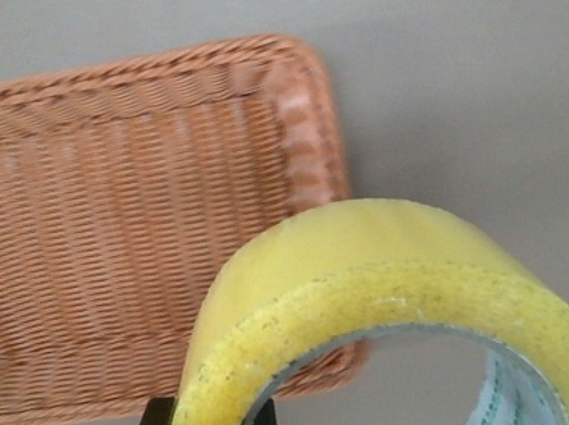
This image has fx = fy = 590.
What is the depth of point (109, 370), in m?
0.451
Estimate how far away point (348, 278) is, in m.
0.122
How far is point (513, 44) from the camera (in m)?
0.406
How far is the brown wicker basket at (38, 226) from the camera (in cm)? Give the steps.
True size ≈ 24.1 cm
Opposite edges: (62, 72), (129, 413)
Size in the image = √((129 − 62)² + (413 − 72)²) = 348 px
Depth = focal length × true size / size in the image = 590 × 24.1 / 348 = 40.9 cm
